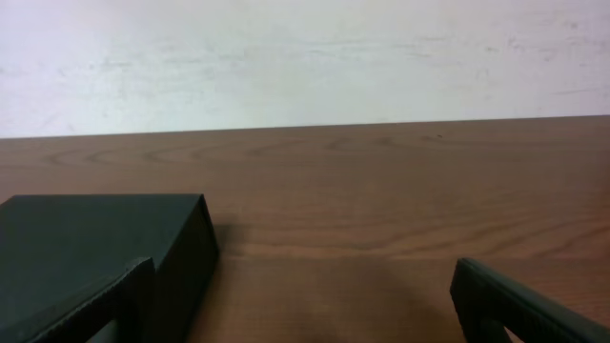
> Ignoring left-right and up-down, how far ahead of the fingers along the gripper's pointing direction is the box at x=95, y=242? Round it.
13 centimetres from the fingertips.
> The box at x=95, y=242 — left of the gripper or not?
Yep.
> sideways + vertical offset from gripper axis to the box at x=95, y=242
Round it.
You'd move 17 centimetres to the left and 8 centimetres down.
